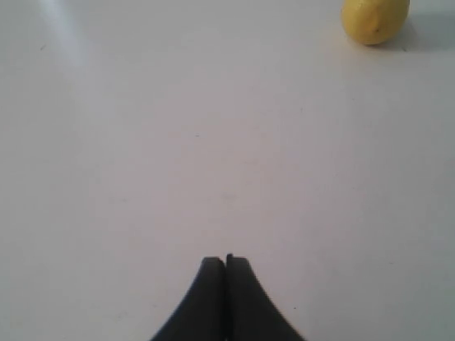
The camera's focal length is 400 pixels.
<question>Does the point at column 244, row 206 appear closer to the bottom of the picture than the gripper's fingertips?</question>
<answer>No.</answer>
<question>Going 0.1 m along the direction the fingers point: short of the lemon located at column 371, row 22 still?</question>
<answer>Yes.</answer>
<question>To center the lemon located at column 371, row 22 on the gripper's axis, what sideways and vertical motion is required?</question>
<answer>12.6 cm to the right / 7.5 cm up.</answer>
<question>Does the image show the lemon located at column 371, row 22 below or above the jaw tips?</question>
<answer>Above.</answer>
